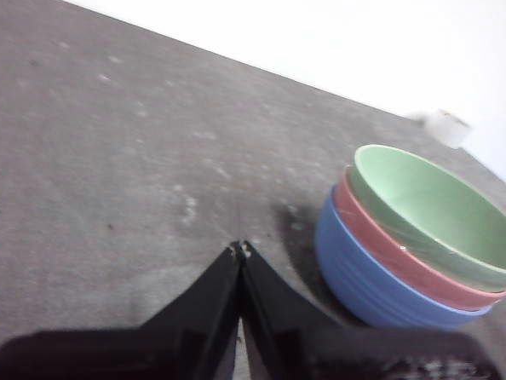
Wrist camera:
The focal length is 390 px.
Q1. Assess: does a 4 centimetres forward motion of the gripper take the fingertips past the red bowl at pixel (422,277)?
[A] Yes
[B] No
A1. B

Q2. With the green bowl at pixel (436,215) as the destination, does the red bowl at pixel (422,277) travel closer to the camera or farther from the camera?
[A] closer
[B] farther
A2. B

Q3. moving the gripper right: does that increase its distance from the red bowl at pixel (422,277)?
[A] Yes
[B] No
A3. B

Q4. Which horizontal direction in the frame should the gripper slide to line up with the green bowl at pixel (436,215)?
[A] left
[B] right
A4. B

